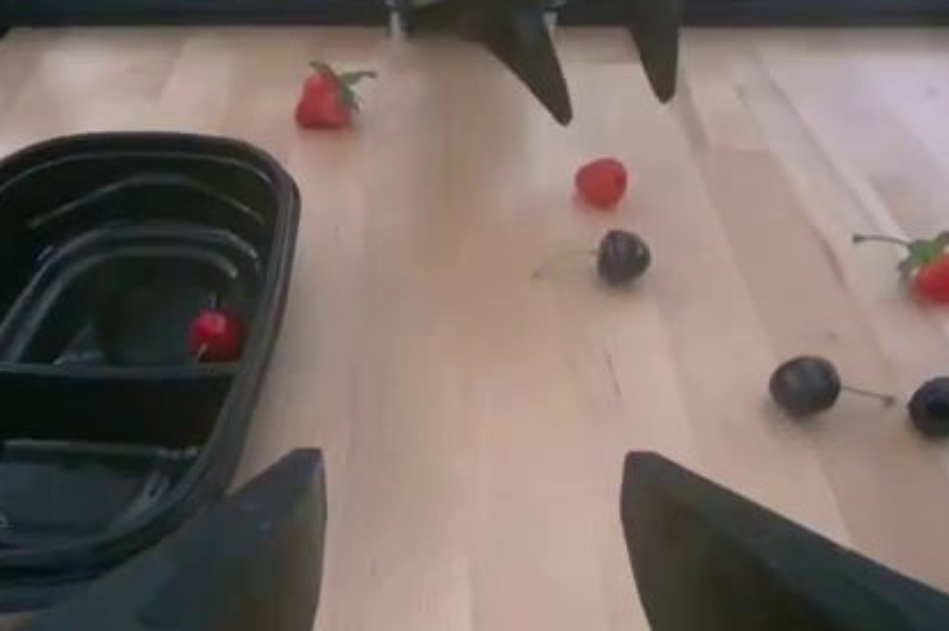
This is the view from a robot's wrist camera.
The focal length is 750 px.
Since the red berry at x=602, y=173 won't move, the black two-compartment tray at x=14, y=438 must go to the right in the image to meet it.
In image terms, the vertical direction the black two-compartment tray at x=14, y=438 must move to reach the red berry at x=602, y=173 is up.
